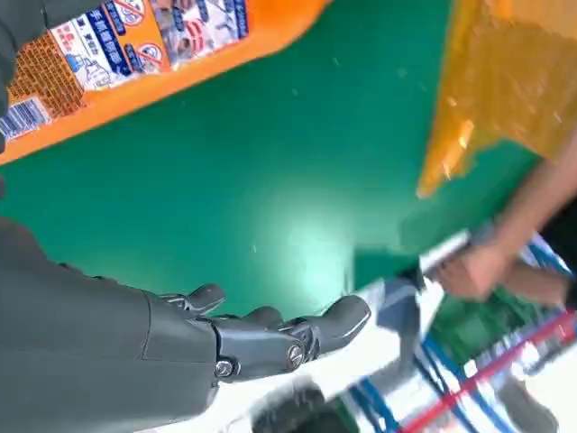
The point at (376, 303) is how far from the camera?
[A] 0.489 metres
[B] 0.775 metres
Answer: [B]
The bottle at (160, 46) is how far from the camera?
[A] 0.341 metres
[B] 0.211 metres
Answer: [B]
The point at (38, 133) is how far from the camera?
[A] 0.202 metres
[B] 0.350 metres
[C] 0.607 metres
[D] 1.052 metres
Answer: [A]
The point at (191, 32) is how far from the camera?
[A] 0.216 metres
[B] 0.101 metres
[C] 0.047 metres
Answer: [A]
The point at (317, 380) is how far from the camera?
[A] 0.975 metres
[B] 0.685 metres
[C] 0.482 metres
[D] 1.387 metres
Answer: [A]
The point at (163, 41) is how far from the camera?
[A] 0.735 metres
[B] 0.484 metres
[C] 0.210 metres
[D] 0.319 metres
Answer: [C]
